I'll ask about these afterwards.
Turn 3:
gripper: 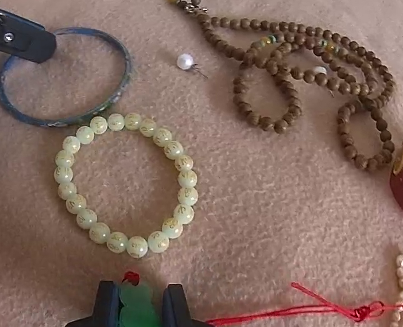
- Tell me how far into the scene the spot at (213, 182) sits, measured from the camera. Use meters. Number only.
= 0.146
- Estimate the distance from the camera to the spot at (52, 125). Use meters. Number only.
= 0.149
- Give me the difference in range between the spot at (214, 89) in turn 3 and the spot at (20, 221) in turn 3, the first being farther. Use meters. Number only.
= 0.050
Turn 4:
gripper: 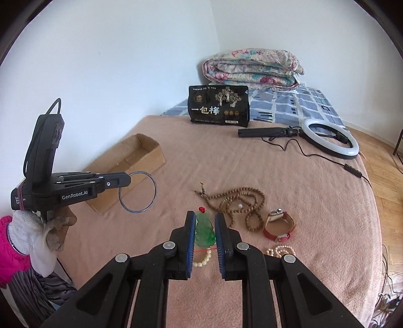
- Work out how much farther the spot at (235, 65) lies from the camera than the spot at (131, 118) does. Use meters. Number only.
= 0.226
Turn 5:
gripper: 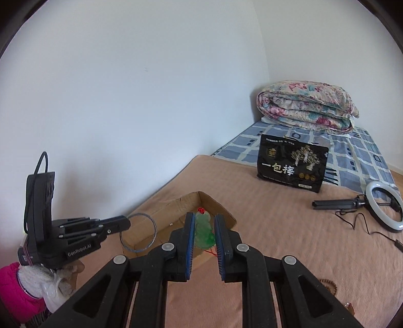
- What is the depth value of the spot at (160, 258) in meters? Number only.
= 0.063
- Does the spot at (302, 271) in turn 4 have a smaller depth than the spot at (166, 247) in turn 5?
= Yes
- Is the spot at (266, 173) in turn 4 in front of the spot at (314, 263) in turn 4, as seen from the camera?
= No
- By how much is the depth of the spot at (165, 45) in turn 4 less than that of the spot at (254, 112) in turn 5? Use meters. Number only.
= 0.434
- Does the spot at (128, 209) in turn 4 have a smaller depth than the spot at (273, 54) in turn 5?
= Yes
